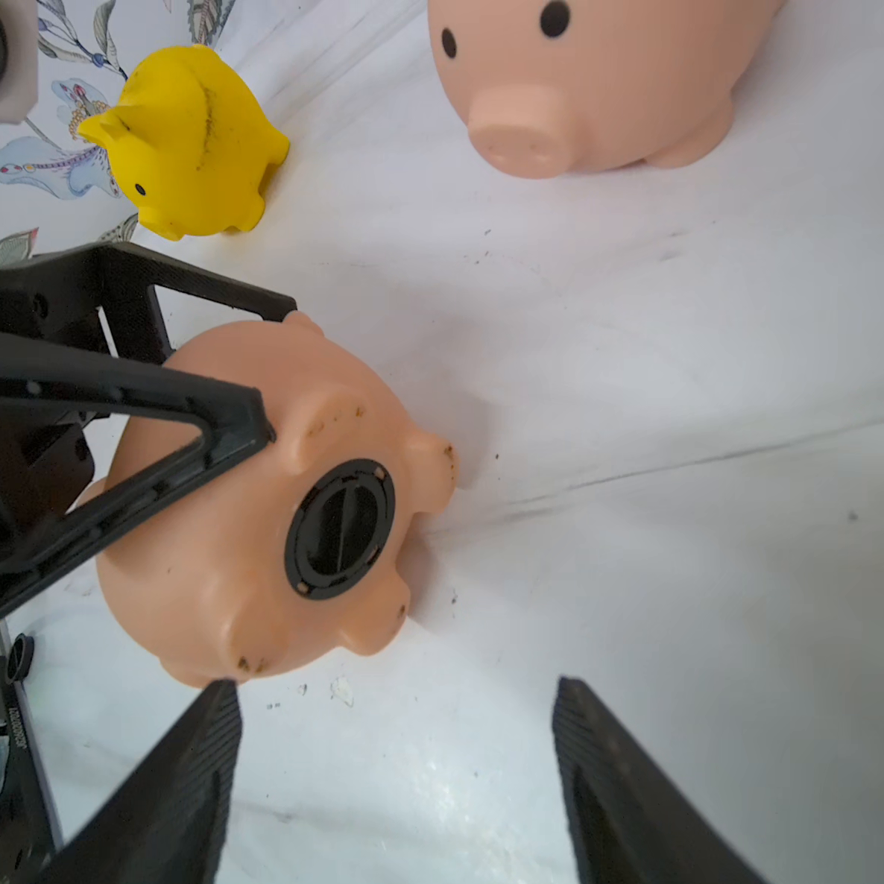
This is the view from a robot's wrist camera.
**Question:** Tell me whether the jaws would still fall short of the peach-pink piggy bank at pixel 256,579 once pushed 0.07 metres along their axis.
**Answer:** Nope.

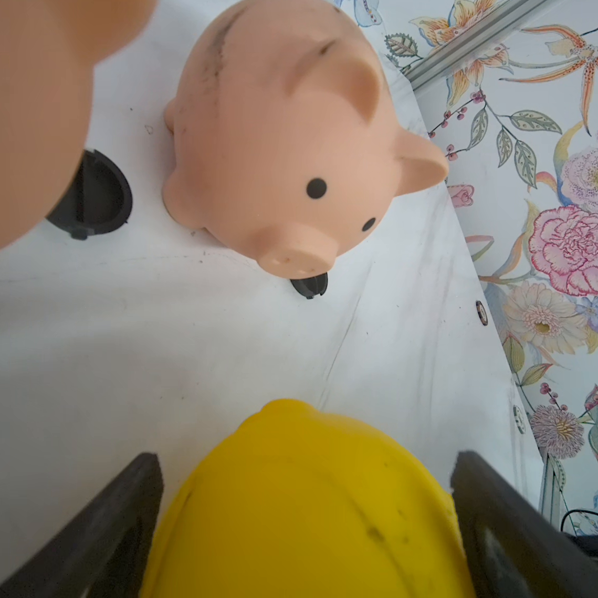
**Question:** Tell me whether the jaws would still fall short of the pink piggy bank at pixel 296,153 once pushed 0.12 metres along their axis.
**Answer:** Nope.

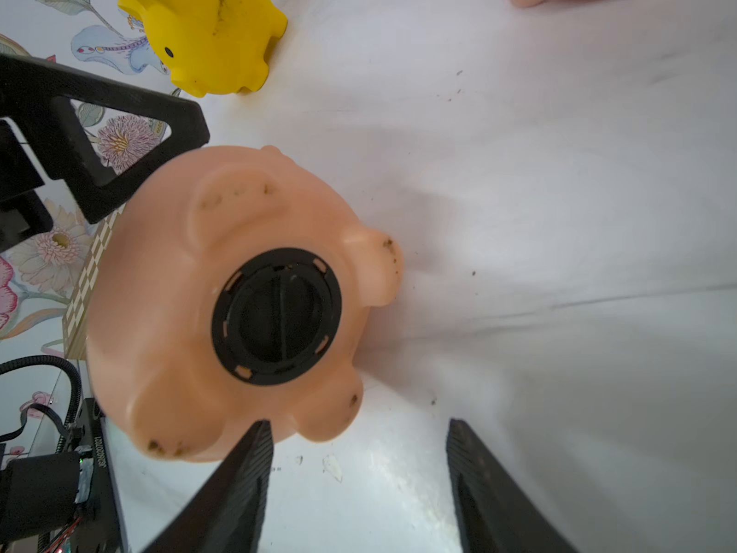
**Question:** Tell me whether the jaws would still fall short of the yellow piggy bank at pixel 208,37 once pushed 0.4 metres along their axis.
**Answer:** Nope.

